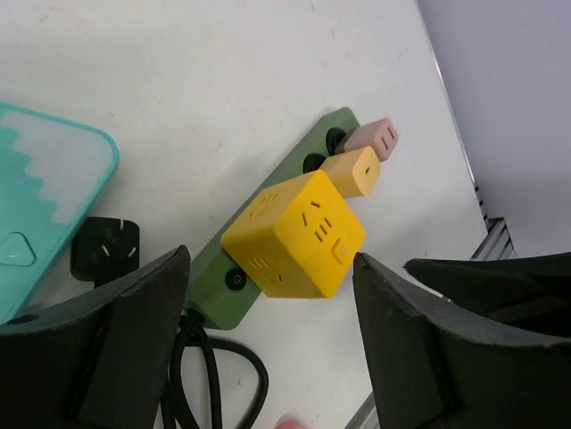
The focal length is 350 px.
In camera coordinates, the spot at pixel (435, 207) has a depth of 51 centimeters.
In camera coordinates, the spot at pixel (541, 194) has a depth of 62 centimeters.
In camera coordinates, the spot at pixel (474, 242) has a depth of 58 centimeters.
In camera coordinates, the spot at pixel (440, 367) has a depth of 7 centimeters.
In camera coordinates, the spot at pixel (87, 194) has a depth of 17 centimeters.
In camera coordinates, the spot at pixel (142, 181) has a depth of 24 centimeters.
